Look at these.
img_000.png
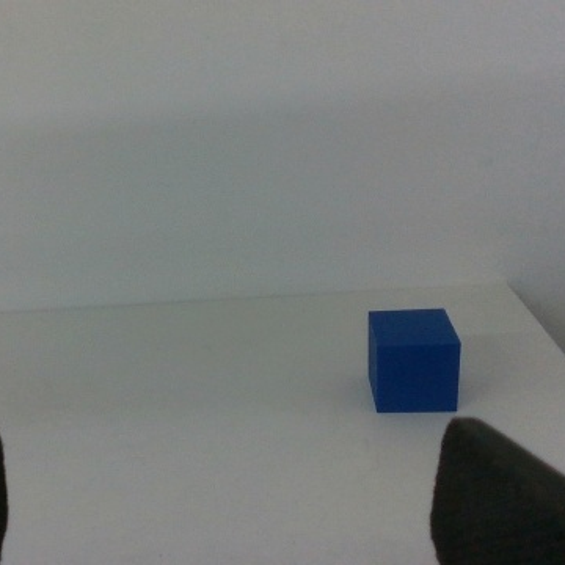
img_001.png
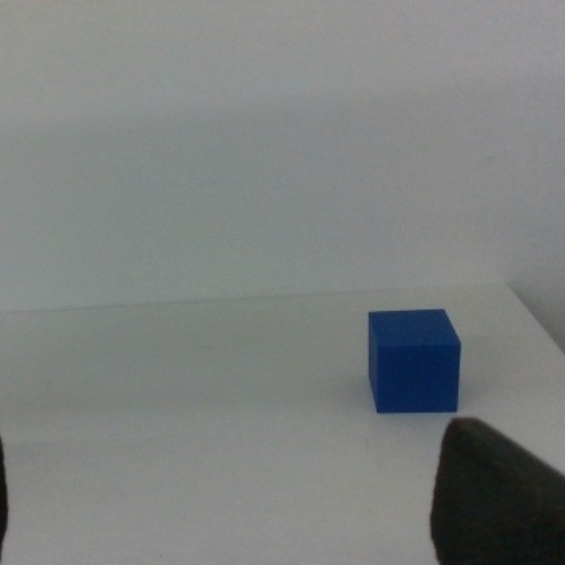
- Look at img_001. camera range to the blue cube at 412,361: 0.447 meters.
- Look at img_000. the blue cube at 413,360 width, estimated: 0.053 meters.
